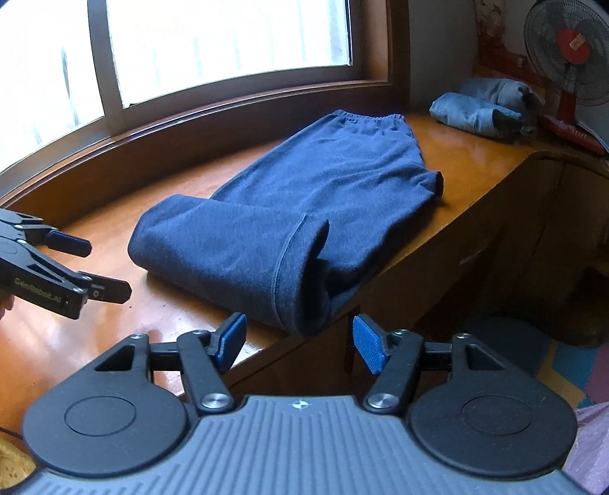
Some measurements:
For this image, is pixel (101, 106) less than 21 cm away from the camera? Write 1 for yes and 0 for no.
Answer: 0
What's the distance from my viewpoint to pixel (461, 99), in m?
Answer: 0.627 m
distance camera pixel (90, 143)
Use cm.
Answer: 42.7 cm
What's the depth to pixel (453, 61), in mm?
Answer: 905 mm
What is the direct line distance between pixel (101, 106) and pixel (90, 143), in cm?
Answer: 8.6 cm
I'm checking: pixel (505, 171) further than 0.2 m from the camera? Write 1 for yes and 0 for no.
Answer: 1
